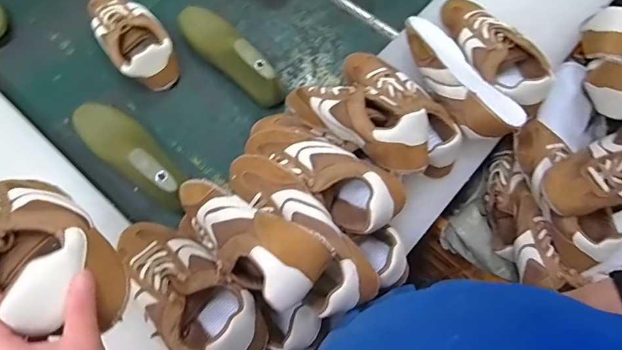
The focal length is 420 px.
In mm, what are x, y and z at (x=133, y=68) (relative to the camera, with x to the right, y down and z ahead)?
(-290, -176, 688)

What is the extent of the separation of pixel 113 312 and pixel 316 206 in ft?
0.806

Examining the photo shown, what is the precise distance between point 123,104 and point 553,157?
707mm

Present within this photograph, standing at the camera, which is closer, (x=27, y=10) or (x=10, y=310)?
(x=10, y=310)

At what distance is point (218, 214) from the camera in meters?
0.457

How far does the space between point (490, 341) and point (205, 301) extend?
355 mm

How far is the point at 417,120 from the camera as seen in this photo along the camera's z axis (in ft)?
1.704

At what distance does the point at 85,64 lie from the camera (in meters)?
0.758

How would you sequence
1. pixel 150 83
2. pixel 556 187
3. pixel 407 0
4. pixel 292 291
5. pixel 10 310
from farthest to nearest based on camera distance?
pixel 407 0 → pixel 150 83 → pixel 556 187 → pixel 292 291 → pixel 10 310

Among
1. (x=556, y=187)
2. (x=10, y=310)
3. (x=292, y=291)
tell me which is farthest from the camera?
(x=556, y=187)

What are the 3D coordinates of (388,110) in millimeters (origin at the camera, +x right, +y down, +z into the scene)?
(107, -89, 583)

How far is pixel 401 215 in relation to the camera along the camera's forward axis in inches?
24.33

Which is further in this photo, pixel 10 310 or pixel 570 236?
pixel 570 236

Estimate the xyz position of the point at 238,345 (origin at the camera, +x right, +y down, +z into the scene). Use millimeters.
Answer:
(-77, 180, 446)

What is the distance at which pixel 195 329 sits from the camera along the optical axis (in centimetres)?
49.4

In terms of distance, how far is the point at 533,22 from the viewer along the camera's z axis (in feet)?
2.892

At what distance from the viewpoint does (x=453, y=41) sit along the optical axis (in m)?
0.679

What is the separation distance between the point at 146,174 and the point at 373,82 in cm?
36.0

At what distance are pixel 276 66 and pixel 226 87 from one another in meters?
0.100

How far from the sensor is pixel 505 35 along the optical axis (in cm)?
65.4

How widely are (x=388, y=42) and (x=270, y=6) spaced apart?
0.769 feet

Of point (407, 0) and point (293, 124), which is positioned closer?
point (293, 124)

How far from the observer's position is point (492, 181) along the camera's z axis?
71.5cm
